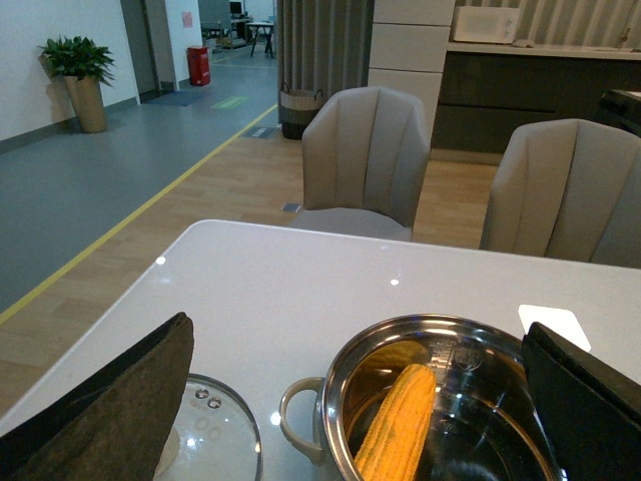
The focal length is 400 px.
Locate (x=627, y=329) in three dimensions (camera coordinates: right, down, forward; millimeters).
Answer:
(491, 132, 633)

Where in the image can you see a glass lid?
[215,441]

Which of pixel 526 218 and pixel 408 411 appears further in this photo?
pixel 526 218

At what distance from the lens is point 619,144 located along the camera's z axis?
1058 mm

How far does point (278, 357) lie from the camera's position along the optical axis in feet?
1.859

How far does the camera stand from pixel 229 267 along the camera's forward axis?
0.756 meters

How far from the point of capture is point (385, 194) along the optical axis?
1543mm

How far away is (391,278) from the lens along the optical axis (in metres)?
0.733

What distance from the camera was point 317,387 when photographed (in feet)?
1.252

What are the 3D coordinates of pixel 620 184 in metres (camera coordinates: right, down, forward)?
(0.821, -0.168, 1.082)

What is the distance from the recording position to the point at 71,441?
60 millimetres

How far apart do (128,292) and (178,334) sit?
0.665m

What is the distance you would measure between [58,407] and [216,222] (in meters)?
0.856

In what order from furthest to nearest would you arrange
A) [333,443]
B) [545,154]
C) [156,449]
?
[545,154] → [333,443] → [156,449]

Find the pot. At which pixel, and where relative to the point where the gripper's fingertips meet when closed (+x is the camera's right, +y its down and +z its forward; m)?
[341,385], offset (0.010, 0.102, 0.254)

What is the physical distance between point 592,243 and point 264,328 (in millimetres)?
1060

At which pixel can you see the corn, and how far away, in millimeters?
[400, 422], 335 millimeters

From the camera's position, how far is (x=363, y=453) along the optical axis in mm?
316

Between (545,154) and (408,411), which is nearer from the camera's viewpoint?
(408,411)

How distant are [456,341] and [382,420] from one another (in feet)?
0.399
